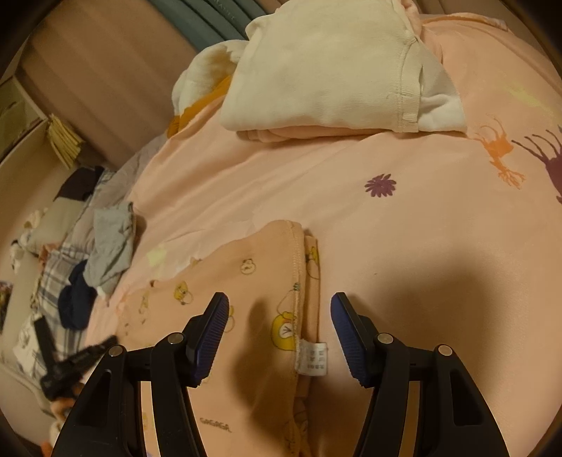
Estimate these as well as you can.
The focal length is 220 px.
Need to know the nearer one: pixel (117, 226) or pixel (437, 114). pixel (437, 114)
Camera-to-pink bedsheet at (422, 218) range? Roughly is fine. If it isn't there, say "N/A". roughly 12 cm
